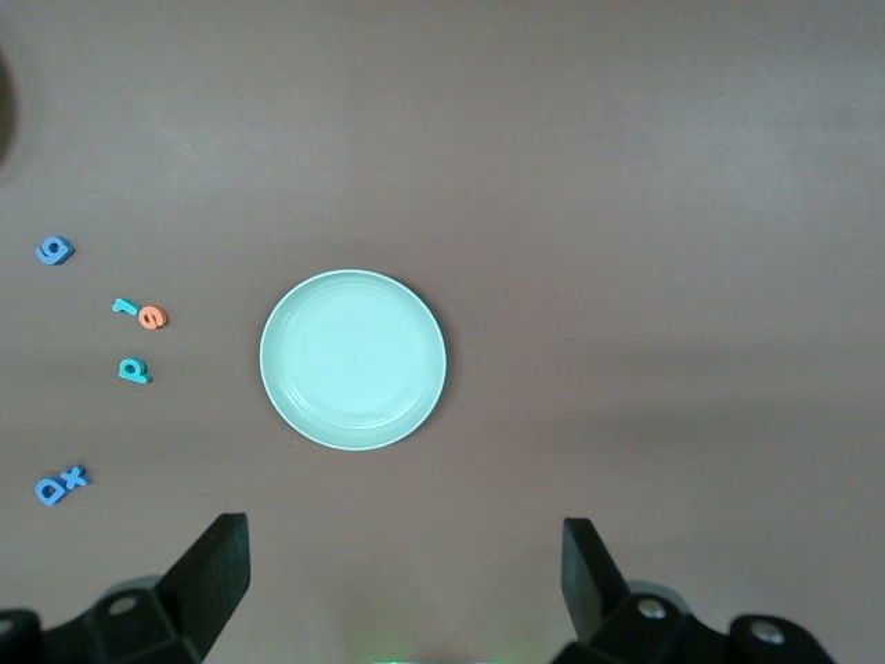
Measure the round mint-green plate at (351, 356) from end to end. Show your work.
True size: about 19.8 cm
Edges: (260, 360), (445, 360)
Size in pixels = 445 - 260 = 185 px
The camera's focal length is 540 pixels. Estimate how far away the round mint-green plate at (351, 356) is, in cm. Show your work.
Distance from the camera = focal length * true size / size in pixels = 540 * 19.8 / 185 = 57.8 cm
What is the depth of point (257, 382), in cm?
60.4
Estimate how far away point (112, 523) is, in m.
0.642
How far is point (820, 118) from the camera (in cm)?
53.8
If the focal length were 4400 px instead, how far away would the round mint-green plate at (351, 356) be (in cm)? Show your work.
Distance from the camera = focal length * true size / size in pixels = 4400 * 19.8 / 185 = 470.9 cm
